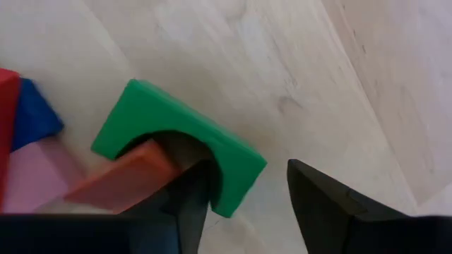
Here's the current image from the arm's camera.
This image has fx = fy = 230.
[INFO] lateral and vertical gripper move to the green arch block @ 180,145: 3.4 centimeters left, 0.9 centimeters up.
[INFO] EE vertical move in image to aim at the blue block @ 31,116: Up.
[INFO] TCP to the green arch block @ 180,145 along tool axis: 0.6 centimeters.
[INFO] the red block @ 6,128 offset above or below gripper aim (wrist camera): 2.8 centimeters up.
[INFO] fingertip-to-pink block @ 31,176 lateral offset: 9.0 centimeters left.
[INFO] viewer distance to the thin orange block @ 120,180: 8.8 centimeters.
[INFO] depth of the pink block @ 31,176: 9.2 centimeters.
